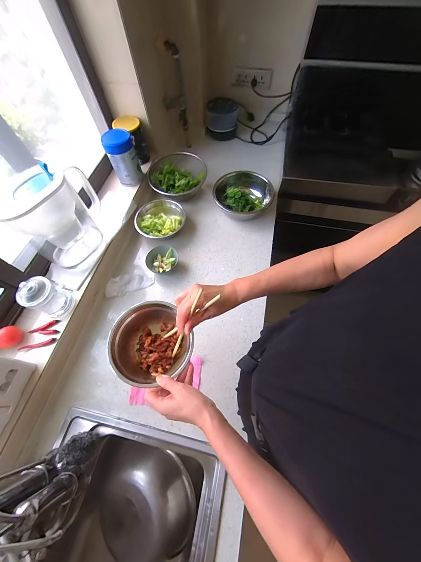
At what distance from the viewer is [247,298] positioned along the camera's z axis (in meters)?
0.415

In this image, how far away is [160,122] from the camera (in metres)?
1.109

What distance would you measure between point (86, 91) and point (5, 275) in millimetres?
692

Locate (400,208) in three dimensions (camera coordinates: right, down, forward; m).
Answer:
(0.814, -0.308, 0.940)

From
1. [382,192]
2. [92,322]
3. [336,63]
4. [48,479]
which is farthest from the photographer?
[336,63]

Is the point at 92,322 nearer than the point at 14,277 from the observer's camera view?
No

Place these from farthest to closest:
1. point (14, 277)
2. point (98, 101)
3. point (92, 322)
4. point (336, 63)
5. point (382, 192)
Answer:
point (336, 63) → point (382, 192) → point (98, 101) → point (92, 322) → point (14, 277)

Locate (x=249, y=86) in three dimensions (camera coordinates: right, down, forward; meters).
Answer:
(0.226, -1.135, 1.282)

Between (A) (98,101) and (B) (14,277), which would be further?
(A) (98,101)

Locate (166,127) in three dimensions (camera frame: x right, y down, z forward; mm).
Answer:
(-228, -798, 1143)

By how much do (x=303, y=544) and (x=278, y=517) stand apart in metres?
0.034

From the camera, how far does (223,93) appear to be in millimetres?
1290

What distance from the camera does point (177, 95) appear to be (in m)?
0.977

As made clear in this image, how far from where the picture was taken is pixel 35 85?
2.689ft

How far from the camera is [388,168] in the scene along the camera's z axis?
1.094 metres

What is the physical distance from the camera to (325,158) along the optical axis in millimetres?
1041

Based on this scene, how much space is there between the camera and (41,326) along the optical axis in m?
0.617

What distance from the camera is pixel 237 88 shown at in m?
1.281

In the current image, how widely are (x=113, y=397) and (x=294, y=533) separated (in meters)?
0.505

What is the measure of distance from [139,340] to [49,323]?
323 mm

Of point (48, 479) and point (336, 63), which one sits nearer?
point (48, 479)

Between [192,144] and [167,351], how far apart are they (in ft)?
3.782

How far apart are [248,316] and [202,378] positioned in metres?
0.230
